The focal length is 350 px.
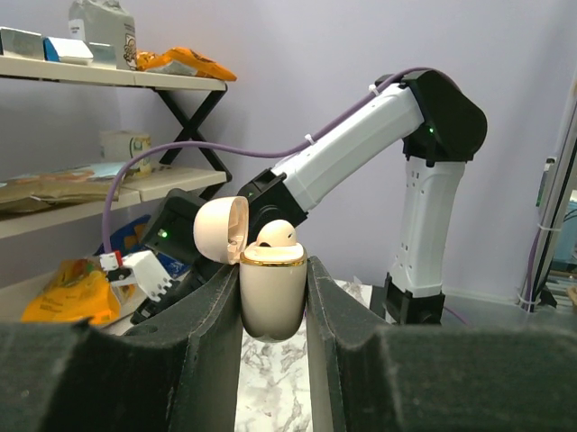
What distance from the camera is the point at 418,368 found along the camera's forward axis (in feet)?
0.106

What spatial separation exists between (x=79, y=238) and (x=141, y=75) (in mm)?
484

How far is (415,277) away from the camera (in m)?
0.492

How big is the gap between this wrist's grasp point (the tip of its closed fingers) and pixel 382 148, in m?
0.302

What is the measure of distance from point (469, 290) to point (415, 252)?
1.385 ft

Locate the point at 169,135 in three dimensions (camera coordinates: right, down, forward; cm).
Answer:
(-31.1, -21.8, 90.4)

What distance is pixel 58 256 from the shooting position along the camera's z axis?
81.2 centimetres

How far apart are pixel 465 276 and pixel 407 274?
0.391 m

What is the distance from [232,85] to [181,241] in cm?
58.2

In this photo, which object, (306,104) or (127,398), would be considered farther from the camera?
(306,104)

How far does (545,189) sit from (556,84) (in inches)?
7.82

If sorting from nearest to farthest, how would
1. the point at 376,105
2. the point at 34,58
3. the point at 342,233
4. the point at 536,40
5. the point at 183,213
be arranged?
the point at 183,213 → the point at 376,105 → the point at 34,58 → the point at 536,40 → the point at 342,233

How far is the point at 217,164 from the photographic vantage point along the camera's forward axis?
856 mm

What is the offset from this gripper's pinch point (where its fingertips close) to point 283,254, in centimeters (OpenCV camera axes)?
(0.4, -0.7, -2.7)

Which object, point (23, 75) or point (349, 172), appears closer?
point (349, 172)

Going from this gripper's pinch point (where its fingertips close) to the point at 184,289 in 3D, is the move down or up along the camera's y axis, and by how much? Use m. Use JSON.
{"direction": "down", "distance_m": 0.063}

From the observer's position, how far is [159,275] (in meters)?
0.441

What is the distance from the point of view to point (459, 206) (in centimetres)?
76.8

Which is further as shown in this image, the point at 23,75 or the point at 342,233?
the point at 342,233

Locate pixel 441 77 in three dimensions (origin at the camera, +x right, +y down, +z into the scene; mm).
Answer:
(164, -156, 383)

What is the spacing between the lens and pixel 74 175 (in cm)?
55.2

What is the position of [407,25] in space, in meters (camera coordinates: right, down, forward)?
(0.236, -0.392, 0.704)

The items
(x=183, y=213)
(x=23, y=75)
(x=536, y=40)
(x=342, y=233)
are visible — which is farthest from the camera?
(x=342, y=233)

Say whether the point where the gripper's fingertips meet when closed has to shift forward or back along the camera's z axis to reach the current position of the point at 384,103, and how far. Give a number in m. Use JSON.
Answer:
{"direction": "forward", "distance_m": 0.245}

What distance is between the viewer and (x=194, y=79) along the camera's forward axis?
0.688 metres

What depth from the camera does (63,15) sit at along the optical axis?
75.7 cm

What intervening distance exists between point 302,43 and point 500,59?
1.312 ft
